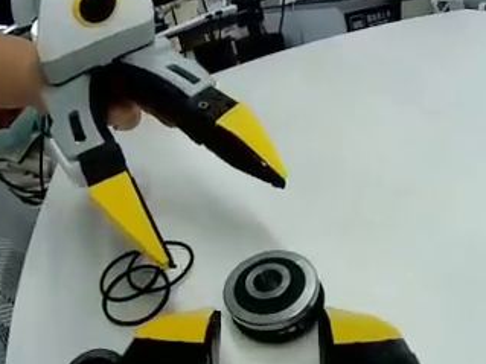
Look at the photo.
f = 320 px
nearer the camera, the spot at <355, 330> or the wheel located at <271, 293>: spot at <355, 330>
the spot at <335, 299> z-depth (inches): 5.4
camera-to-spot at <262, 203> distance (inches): 8.4
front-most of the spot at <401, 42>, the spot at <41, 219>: spot at <41, 219>
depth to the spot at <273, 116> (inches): 13.4
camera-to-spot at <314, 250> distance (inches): 6.5
